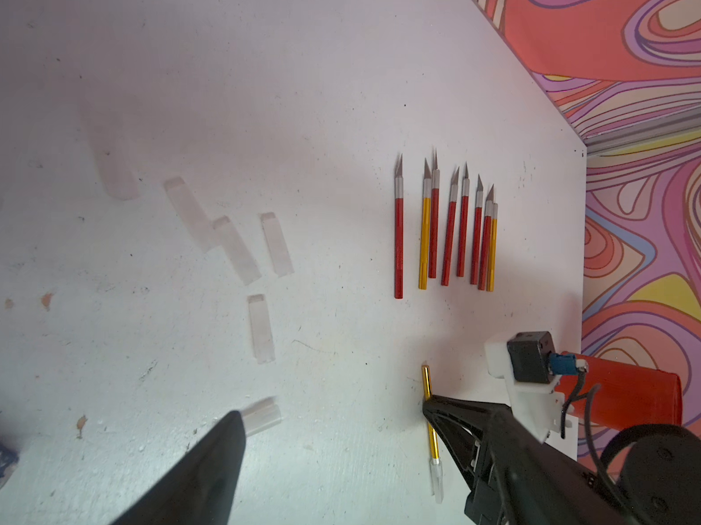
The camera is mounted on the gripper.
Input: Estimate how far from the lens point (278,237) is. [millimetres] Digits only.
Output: 223
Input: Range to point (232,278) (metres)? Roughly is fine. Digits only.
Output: 0.21
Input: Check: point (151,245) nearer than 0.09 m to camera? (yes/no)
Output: no
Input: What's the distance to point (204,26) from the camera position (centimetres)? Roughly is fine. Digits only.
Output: 20
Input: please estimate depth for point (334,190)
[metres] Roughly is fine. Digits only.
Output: 0.26
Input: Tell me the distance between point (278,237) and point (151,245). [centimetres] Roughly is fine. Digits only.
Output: 8
